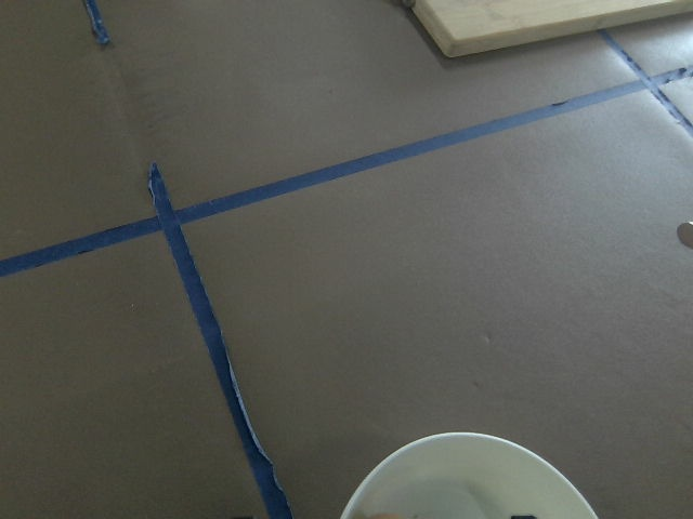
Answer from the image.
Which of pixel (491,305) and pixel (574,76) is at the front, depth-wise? From the camera's viewpoint, the closer of pixel (491,305) and pixel (574,76) is pixel (491,305).
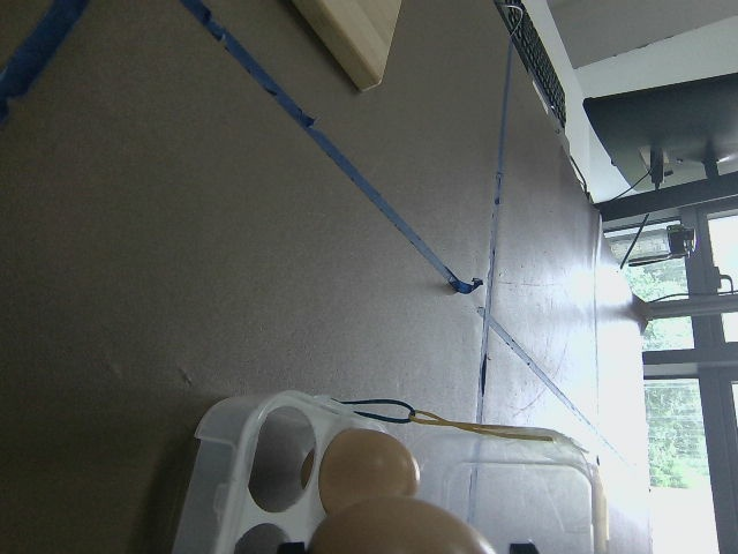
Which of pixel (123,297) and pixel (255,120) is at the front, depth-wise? From the camera's viewpoint, the closer of pixel (123,297) and pixel (255,120) is pixel (123,297).
